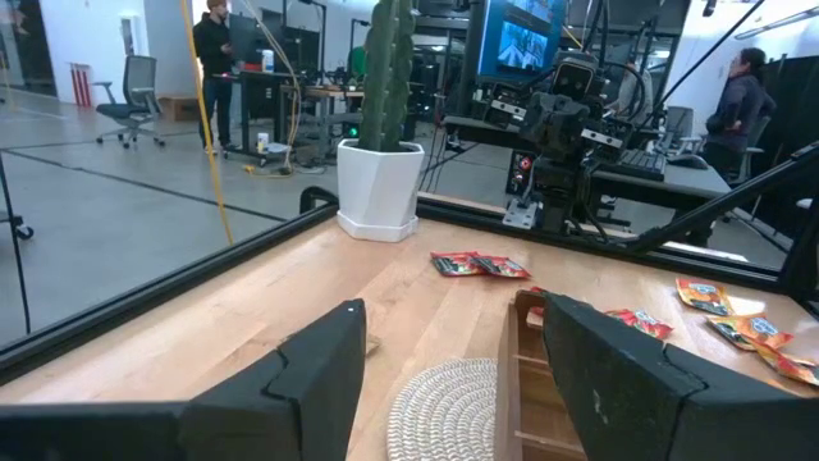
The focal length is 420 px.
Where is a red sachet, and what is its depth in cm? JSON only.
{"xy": [456, 264], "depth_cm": 58.4}
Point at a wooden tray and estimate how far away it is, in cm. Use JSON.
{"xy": [530, 395], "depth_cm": 32.6}
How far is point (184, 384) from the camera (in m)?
0.317
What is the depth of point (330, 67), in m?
4.585
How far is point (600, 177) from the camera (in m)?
1.053
